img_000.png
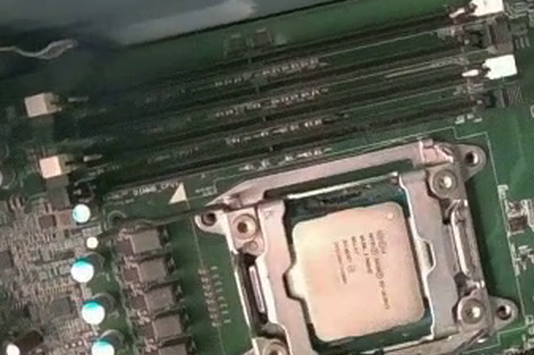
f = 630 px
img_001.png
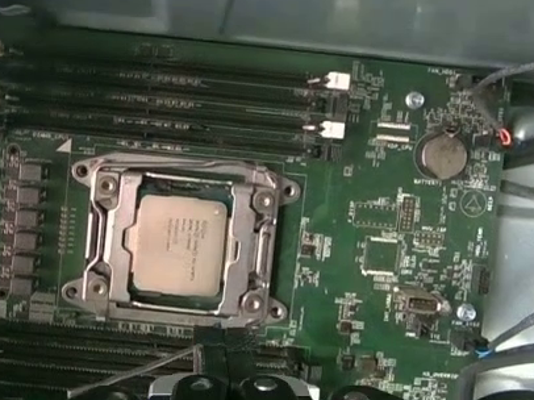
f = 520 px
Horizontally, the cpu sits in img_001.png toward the left.
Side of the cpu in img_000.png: right.
